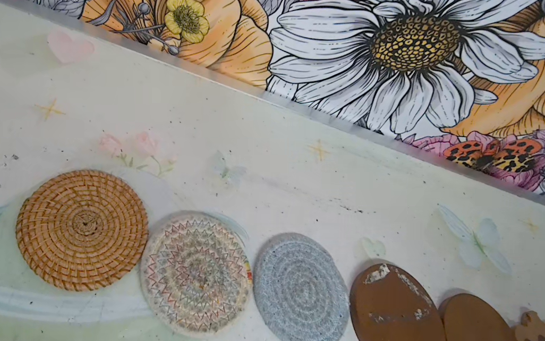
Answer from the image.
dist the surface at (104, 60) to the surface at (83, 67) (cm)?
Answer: Straight line: 2.8 centimetres.
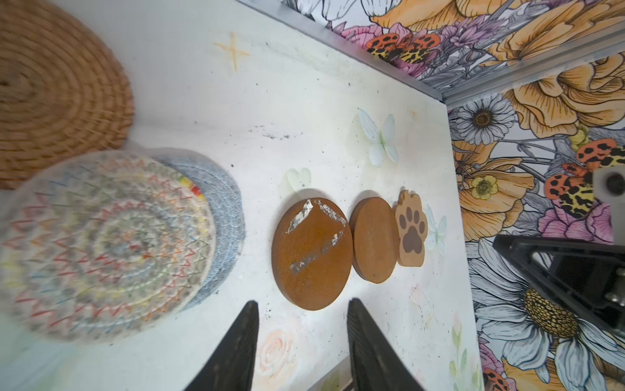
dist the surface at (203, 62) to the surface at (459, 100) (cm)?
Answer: Straight line: 67.4 centimetres.
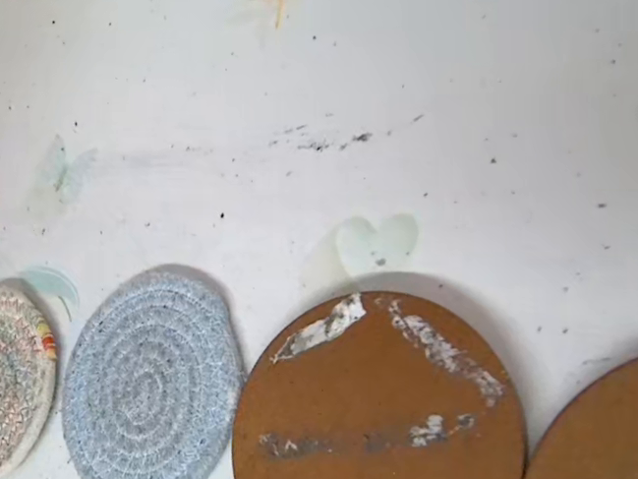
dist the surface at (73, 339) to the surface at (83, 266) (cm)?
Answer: Straight line: 3.9 centimetres.
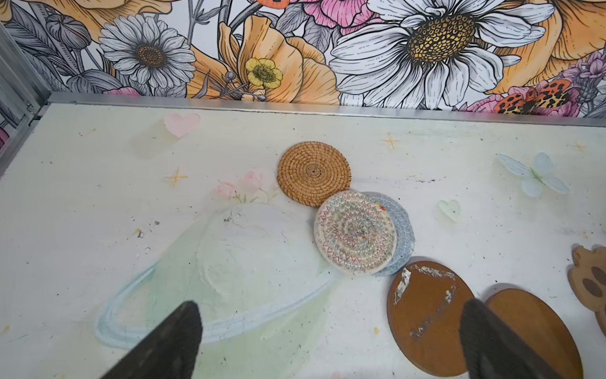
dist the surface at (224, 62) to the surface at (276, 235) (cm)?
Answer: Straight line: 27.2 centimetres.
